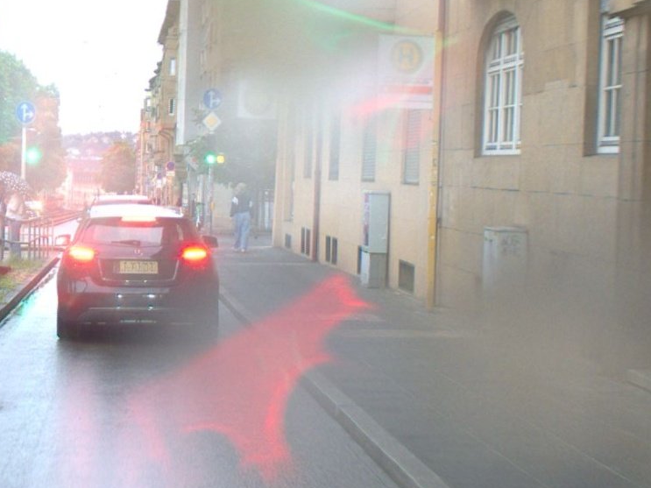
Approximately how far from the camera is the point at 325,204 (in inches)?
1220

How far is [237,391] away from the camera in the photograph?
453 inches

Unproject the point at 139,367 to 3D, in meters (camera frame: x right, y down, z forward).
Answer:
(-1.70, 1.08, 12.90)

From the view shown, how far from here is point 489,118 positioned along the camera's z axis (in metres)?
17.8

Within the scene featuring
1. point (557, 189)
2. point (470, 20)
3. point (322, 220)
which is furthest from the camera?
point (322, 220)

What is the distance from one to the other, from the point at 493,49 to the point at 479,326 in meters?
3.47

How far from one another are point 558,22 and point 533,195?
1857 millimetres

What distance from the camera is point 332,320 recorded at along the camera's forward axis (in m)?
17.3

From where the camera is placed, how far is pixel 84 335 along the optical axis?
577 inches

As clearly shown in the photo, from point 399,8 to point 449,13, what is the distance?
3850 millimetres

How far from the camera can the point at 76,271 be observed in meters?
14.5

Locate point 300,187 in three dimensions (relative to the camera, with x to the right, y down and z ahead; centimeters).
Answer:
(-62, -133, 3548)

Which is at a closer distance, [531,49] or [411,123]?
[531,49]

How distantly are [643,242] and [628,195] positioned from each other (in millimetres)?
457

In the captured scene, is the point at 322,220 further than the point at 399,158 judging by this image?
Yes

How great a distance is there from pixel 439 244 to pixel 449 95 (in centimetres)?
195

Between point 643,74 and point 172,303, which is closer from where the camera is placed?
point 643,74

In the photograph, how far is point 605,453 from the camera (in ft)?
27.8

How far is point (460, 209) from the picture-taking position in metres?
18.8

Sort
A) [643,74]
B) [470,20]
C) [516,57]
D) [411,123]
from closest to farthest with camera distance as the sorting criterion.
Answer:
[643,74], [516,57], [470,20], [411,123]

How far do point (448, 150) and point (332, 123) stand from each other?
10898 millimetres

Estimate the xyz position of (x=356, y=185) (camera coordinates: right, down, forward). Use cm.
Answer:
(57, -107, 2719)

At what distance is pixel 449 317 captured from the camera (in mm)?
17708
